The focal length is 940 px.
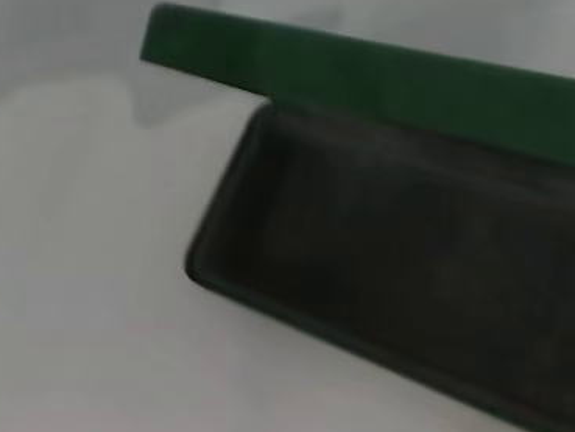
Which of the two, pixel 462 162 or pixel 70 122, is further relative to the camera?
pixel 70 122

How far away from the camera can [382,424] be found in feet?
0.875

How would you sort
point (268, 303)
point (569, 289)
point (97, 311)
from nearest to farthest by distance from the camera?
point (569, 289) < point (268, 303) < point (97, 311)

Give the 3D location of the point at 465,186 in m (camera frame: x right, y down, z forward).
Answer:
(0.050, -0.008, 0.268)

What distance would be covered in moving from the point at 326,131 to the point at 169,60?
66 mm

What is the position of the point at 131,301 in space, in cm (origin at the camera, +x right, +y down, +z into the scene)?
(-5.4, 3.0, 32.4)

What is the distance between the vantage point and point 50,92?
1.248 feet

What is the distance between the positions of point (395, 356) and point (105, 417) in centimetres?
10.7

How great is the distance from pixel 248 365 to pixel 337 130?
0.078 metres

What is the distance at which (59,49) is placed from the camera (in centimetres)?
38.6

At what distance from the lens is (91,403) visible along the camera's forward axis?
12.51 inches

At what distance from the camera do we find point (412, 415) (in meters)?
0.264

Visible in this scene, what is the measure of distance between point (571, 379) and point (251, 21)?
119 millimetres

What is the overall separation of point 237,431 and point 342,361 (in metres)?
0.040

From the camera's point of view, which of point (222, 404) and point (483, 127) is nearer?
point (483, 127)

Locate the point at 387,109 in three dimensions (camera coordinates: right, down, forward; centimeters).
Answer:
(2.2, -2.3, 20.8)

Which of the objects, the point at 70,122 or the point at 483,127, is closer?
the point at 483,127

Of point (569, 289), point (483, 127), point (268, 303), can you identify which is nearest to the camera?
point (483, 127)

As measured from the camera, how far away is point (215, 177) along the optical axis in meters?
0.324

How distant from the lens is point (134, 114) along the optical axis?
353 millimetres

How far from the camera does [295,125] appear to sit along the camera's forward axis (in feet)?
0.982

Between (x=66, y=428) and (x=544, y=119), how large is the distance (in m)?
0.203

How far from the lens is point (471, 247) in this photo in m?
0.262
